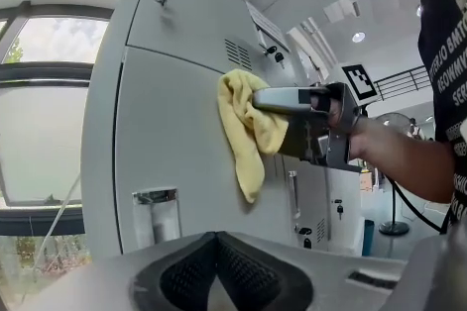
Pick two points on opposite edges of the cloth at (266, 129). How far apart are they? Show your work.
Physical size ≈ 8.2 cm
Endpoints: (228, 140), (287, 124)
Size in the image = √((287 − 228)² + (140 − 124)²) = 61 px
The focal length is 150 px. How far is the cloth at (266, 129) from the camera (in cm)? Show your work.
Depth = focal length × physical size ÷ size in the image = 150 × 8.2 ÷ 61 = 20.2 cm
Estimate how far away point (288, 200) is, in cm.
28.5
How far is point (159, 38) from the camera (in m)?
0.18
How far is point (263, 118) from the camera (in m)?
0.19
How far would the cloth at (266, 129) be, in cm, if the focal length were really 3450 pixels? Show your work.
Depth = focal length × physical size ÷ size in the image = 3450 × 8.2 ÷ 61 = 463.8 cm
